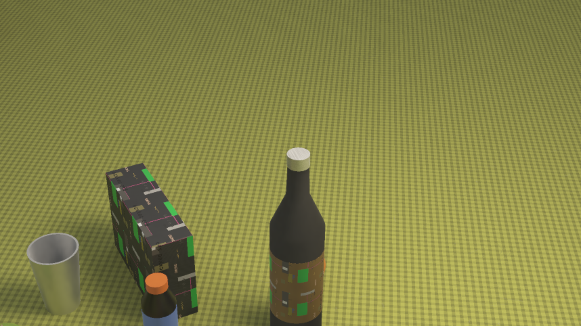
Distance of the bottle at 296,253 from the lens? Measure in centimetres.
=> 113 cm
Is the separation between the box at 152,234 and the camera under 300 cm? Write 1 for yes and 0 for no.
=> 1
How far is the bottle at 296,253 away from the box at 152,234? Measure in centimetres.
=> 21 cm
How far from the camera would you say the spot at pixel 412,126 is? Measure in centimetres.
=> 173 cm
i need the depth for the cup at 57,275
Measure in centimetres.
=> 121 cm
